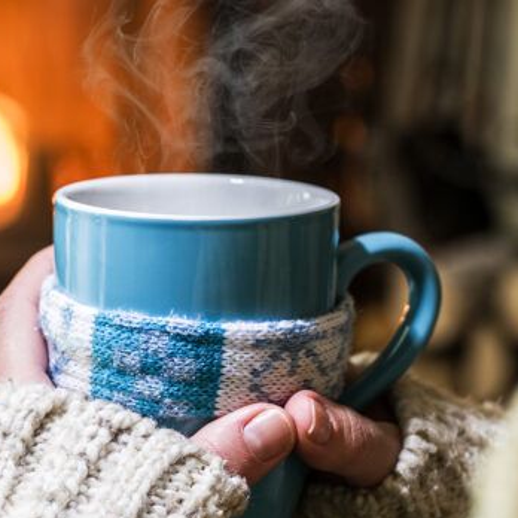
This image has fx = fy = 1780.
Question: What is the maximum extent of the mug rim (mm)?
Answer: 85

